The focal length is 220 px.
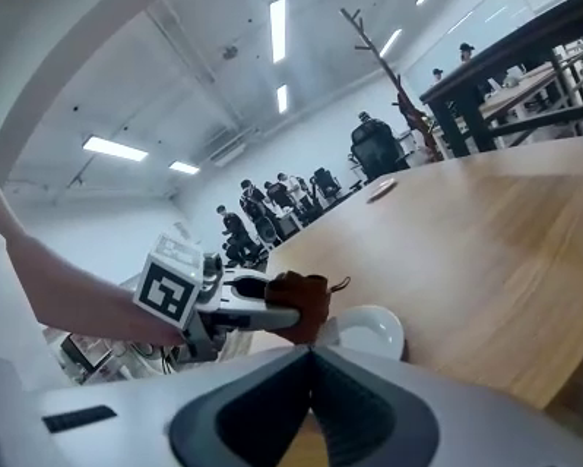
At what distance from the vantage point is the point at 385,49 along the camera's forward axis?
396.0 cm

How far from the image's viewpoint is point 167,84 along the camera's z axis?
2.764m

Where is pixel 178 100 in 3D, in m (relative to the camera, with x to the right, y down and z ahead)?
(-1.928, -2.248, 3.252)

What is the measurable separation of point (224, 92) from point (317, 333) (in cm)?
480.1

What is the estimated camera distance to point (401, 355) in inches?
7.09

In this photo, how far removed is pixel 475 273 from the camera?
20.9cm

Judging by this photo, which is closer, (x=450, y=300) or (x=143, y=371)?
(x=450, y=300)

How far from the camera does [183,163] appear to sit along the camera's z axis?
462.1 cm

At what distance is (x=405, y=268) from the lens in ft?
1.043

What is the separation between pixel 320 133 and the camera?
18.017ft

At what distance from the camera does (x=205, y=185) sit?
216.45 inches

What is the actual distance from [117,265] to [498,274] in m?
4.304

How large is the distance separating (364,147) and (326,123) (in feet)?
12.498

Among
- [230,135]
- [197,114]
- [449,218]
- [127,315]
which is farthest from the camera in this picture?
[230,135]

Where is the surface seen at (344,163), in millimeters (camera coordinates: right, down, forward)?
(1358, -1849, 5524)

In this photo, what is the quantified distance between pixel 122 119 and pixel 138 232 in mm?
2116

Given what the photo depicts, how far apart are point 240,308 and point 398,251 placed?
0.297 m

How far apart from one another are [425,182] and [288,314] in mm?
629

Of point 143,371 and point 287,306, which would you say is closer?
point 287,306

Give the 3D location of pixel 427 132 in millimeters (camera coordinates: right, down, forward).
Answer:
(761, -584, 1060)

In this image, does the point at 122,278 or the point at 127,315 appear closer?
the point at 127,315

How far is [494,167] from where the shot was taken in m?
0.387

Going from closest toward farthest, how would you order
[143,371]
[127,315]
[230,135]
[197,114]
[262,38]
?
[127,315] < [143,371] < [262,38] < [197,114] < [230,135]
